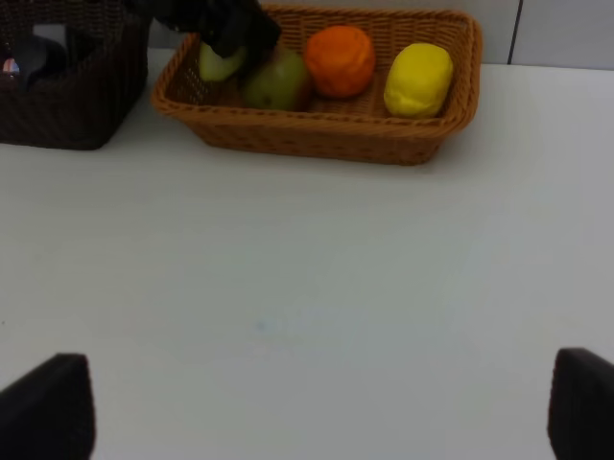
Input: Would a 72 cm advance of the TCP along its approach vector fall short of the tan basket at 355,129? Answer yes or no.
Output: no
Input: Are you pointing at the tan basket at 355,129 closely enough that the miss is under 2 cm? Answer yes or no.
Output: no
